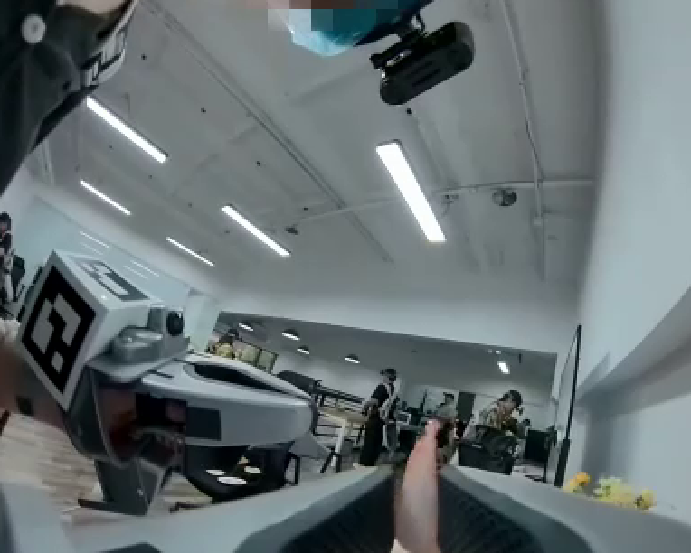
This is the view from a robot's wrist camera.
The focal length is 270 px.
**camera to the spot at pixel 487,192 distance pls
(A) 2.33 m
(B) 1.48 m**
(A) 2.33 m

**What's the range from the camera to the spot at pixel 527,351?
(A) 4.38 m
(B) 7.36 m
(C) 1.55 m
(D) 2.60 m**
(D) 2.60 m

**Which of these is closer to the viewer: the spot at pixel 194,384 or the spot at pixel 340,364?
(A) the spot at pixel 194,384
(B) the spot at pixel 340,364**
(A) the spot at pixel 194,384

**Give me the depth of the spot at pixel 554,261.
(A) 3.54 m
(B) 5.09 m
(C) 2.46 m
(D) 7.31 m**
(C) 2.46 m

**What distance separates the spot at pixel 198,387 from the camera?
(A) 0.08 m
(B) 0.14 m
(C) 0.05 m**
(B) 0.14 m

